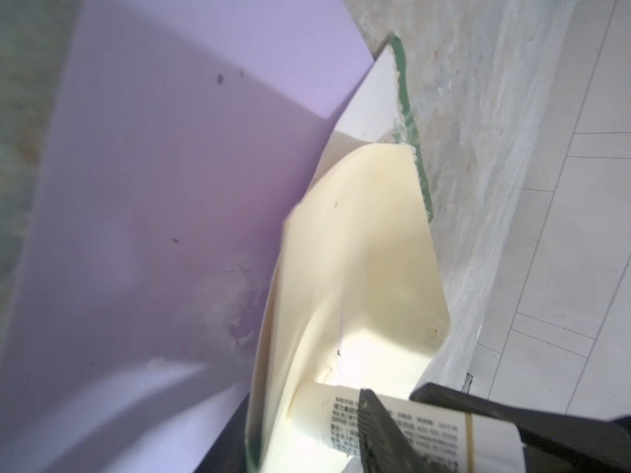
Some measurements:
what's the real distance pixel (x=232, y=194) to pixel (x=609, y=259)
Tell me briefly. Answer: About 67.6 centimeters apart.
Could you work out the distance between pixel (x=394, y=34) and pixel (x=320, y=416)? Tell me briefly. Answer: Close to 16.5 centimeters.
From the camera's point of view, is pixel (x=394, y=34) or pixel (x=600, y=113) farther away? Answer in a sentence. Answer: Pixel (x=600, y=113) is farther.
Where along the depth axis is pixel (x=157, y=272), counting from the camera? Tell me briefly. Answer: Somewhere near 7.3 centimeters.
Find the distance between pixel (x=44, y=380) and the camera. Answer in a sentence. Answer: Its depth is about 6.0 centimeters.
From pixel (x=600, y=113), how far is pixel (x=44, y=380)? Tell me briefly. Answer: Just about 73.5 centimeters.
